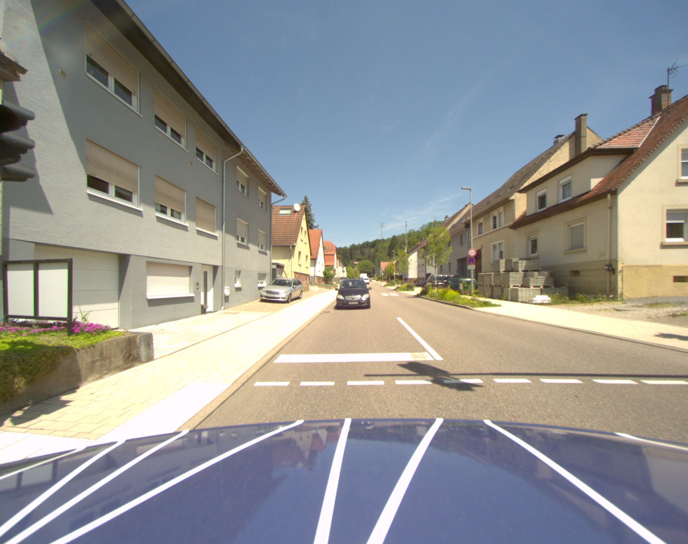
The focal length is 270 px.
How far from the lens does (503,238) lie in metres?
22.1

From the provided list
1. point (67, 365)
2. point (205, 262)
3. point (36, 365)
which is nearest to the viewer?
point (36, 365)

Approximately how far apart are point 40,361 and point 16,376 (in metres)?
0.38

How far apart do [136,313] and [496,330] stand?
10.8m

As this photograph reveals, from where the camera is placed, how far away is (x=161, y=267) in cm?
902

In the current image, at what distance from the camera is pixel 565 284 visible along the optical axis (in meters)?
14.5

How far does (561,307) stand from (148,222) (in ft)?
54.7

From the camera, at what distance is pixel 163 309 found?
8.90 metres

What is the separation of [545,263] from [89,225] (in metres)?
21.5

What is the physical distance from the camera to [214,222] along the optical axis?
12.2 metres

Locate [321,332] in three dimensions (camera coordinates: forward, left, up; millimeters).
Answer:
(8570, 734, -1940)

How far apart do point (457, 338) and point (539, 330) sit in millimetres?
3062

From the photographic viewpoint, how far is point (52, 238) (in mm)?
5805

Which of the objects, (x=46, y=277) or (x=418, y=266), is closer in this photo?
(x=46, y=277)

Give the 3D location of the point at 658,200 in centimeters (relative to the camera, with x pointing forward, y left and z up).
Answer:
(1195, -1398, 315)

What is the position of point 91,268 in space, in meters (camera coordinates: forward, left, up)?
(6.97, 6.39, 0.08)

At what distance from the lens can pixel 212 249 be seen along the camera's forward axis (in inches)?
469

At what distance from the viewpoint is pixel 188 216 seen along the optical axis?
1030 cm

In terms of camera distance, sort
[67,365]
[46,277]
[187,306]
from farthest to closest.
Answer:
[187,306] → [46,277] → [67,365]

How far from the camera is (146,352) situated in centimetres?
484

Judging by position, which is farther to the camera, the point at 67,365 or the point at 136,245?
the point at 136,245

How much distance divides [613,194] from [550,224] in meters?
4.76

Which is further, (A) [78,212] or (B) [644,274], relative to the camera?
(B) [644,274]
